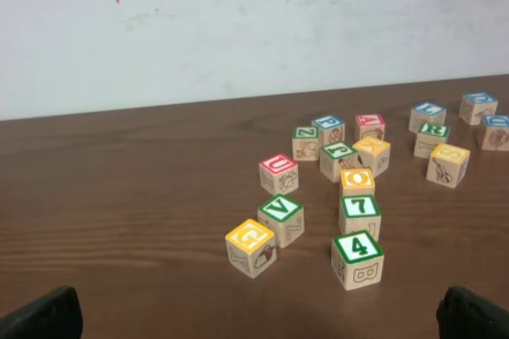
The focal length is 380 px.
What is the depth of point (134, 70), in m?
0.59
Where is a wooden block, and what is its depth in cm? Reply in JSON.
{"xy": [249, 239], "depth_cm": 30.1}
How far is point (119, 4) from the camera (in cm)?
53.6
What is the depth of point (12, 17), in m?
0.55
